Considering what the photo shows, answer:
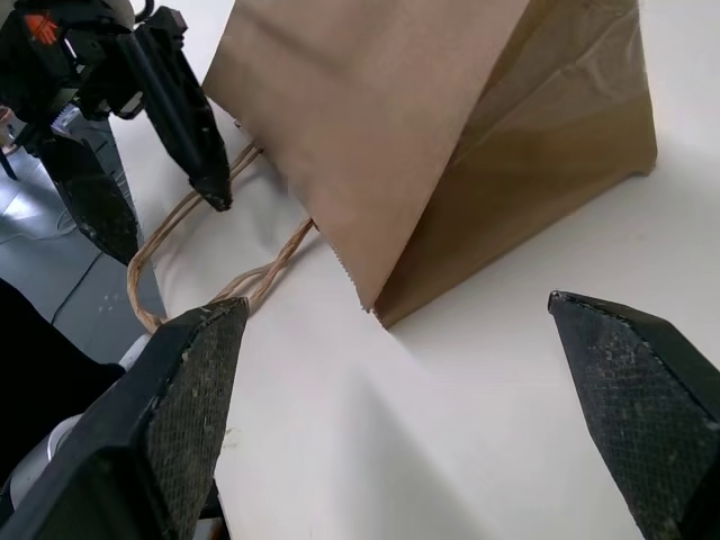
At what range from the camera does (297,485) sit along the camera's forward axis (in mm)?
144

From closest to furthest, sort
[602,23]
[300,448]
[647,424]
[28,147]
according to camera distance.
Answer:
[647,424] < [602,23] < [300,448] < [28,147]

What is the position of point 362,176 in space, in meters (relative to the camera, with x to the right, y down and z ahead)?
(0.003, -0.029, 0.138)

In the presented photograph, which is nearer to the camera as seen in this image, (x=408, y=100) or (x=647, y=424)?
(x=647, y=424)

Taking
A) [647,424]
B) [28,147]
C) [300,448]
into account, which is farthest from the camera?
[28,147]

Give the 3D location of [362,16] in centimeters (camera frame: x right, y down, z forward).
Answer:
(0.3, -7.8, 13.4)

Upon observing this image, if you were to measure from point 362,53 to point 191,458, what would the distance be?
0.120m

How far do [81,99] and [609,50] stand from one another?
211 millimetres

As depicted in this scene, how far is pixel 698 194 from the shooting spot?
5.79 inches

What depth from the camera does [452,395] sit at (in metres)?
0.141

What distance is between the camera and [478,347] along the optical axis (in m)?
0.145

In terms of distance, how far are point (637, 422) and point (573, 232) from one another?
9.7 cm

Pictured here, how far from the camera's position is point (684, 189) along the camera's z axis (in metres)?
0.149

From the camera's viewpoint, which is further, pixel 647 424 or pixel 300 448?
pixel 300 448

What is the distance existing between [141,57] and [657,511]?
20.1 centimetres

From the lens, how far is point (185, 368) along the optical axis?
0.067 meters

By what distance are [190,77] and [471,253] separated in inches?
5.25

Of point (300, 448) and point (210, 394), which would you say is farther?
point (300, 448)

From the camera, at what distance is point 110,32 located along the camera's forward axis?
7.28 inches

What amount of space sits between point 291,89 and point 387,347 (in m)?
0.106

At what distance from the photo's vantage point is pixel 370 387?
0.153m

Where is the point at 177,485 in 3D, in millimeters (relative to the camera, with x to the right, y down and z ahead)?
(-26, 31, 64)

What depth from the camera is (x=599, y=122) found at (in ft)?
0.446
